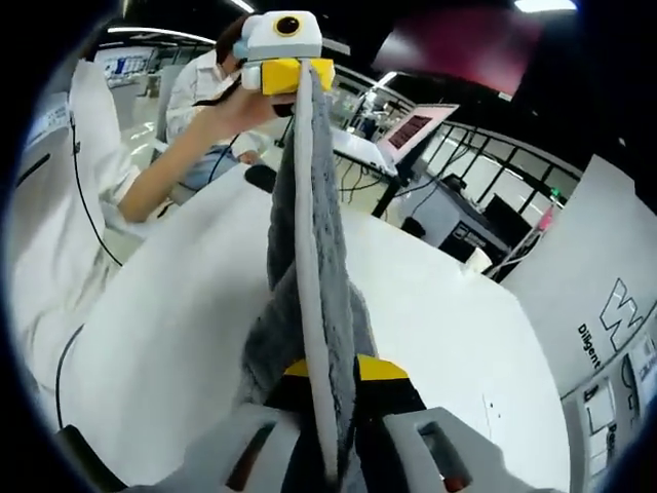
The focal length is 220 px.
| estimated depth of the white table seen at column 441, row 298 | 43.0 centimeters |
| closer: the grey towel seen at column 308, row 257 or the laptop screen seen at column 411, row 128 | the grey towel |
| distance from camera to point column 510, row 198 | 295.3 centimeters |
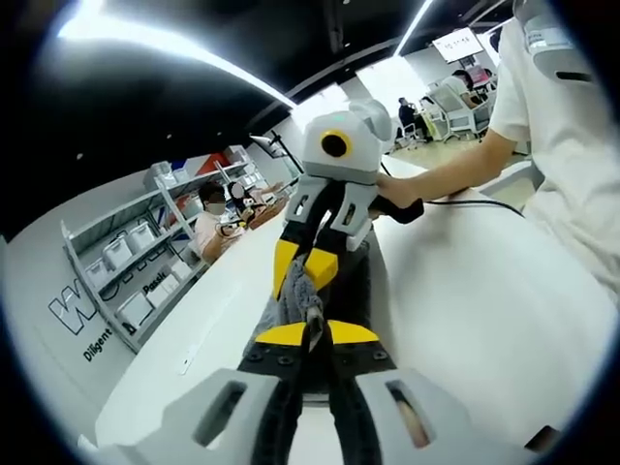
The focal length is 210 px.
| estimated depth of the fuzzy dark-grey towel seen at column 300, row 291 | 13.1 centimeters |
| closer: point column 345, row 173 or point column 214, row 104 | point column 345, row 173 |
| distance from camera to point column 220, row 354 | 27.4 centimeters |
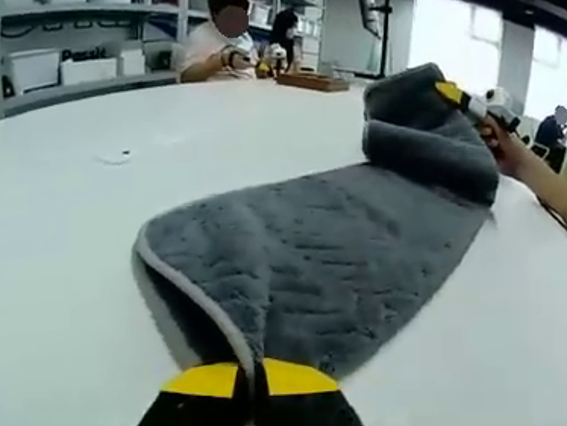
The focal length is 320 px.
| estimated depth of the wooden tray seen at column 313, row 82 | 131.5 centimeters |
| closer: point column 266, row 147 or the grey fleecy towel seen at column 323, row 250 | the grey fleecy towel seen at column 323, row 250 |
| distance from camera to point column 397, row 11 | 486.8 centimeters |
